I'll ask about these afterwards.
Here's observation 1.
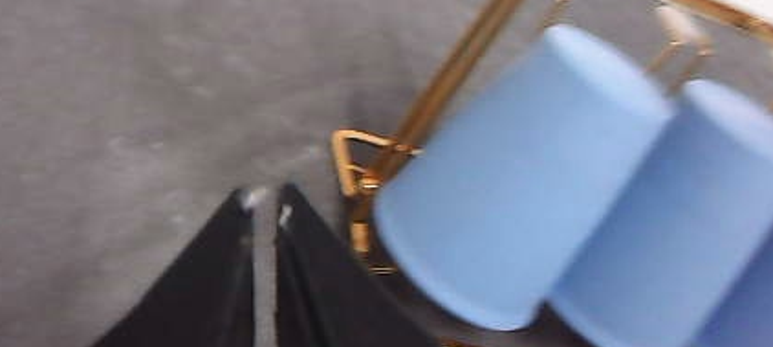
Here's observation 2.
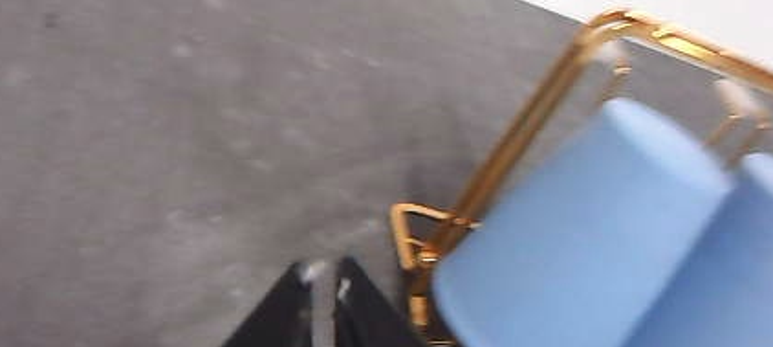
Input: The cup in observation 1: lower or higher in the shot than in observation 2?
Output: Higher.
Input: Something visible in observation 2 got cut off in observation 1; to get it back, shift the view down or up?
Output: Up.
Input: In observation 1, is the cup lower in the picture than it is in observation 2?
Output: No.
